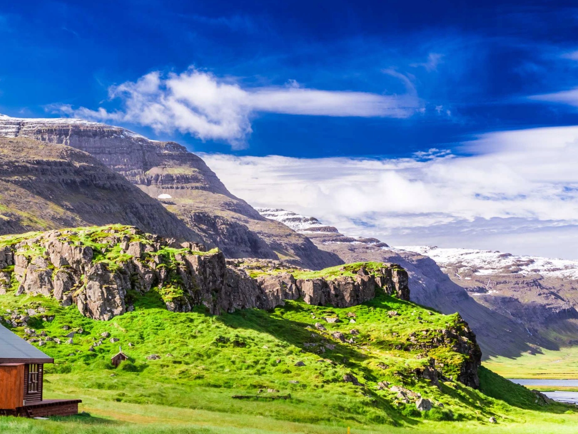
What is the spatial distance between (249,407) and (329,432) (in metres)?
13.7

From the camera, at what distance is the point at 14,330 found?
252 feet

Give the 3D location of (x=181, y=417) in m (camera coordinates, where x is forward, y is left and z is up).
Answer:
(50.97, 8.81, -16.78)

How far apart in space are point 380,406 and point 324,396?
720 centimetres

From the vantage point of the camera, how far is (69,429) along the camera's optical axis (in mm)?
34551

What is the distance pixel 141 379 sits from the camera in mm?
69131

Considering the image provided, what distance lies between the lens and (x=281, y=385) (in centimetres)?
7266

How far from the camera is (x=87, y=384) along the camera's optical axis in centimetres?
6603

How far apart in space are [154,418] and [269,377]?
93.0ft

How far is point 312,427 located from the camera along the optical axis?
5315 cm

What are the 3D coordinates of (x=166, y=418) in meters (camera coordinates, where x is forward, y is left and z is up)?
(49.72, 9.83, -16.43)

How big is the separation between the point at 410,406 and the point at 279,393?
17137 mm

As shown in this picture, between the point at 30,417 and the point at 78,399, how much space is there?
11380 millimetres

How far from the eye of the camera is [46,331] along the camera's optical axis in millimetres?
78943

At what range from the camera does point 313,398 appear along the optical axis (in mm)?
68843

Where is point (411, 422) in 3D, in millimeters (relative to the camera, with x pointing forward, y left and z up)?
(70118, -14307, -24020)

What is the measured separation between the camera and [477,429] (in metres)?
67.6
